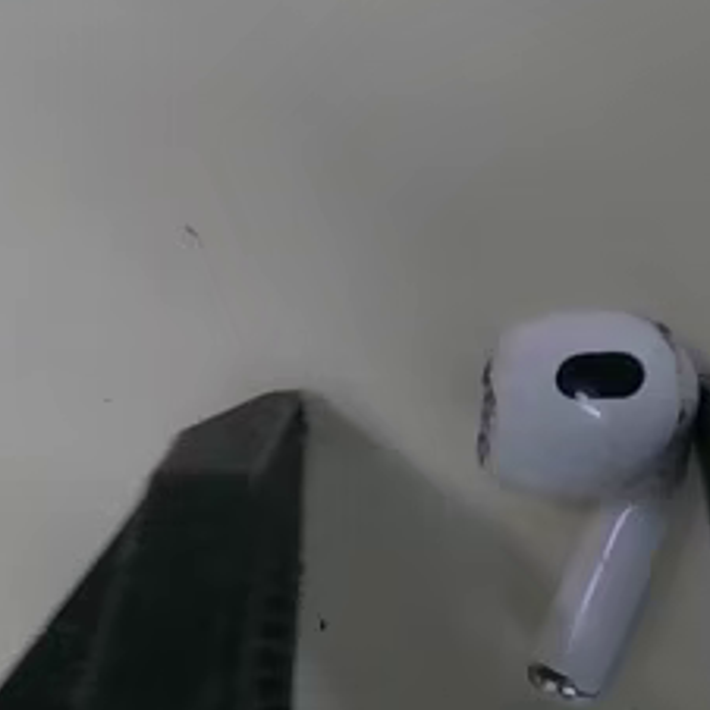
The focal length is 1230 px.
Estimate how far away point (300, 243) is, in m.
0.102
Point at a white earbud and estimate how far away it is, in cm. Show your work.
Position in the image: (592, 394)
Edge pixels: (559, 697), (598, 313)
Apparent size = √((598 - 559)² + (697 - 313)²) = 386 px
Actual size ≈ 3.1 cm
Depth = focal length × actual size / apparent size = 1230 × 3.1 / 386 = 9.9 cm
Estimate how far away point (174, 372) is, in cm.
10.3
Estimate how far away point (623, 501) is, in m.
0.096
